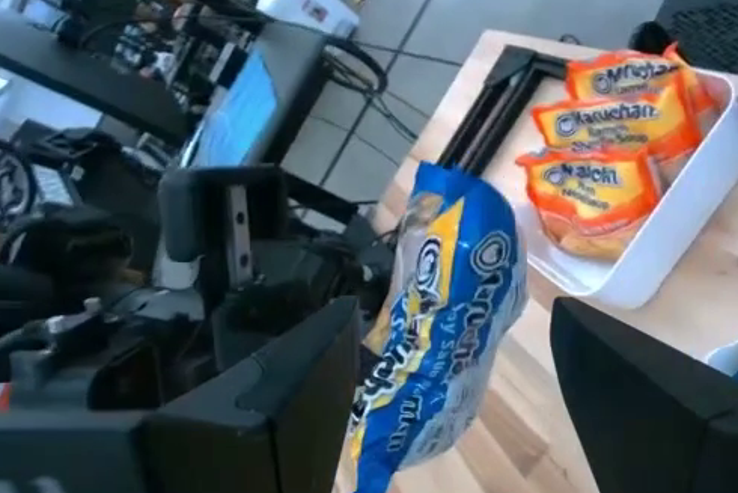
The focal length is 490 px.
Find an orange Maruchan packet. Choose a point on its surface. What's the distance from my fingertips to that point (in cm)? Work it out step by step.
Where the fingertips would meet: pixel (462, 317), depth ≈ 10.9 cm
Orange Maruchan packet: pixel (592, 189), depth ≈ 40.2 cm
Forward = object depth - fingertip depth = 40.2 - 10.9 = 29.3 cm
Right of the fingertips ≈ 13.6 cm
Down from the fingertips ≈ -5.6 cm
Distance = √(forward² + right² + down²) = √(29.3² + 13.6² + (-5.6)²) = 32.8 cm
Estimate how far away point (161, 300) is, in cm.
23.4
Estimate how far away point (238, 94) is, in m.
1.079
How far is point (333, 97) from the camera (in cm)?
273.6
